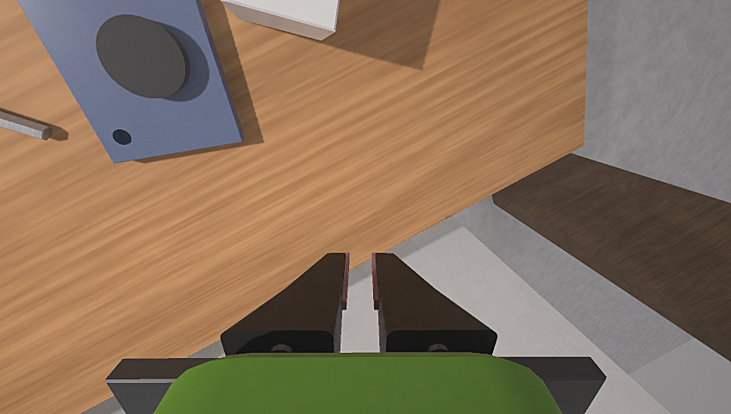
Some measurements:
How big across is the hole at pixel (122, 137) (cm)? 0.8
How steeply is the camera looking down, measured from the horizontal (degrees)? 59
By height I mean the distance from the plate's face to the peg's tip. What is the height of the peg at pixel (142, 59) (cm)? 0.8
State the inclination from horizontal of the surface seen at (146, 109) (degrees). 0
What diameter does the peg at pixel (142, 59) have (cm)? 3.3
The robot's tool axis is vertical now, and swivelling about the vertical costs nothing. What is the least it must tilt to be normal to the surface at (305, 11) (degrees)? 0
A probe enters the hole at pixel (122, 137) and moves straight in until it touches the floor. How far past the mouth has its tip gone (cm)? 0.6
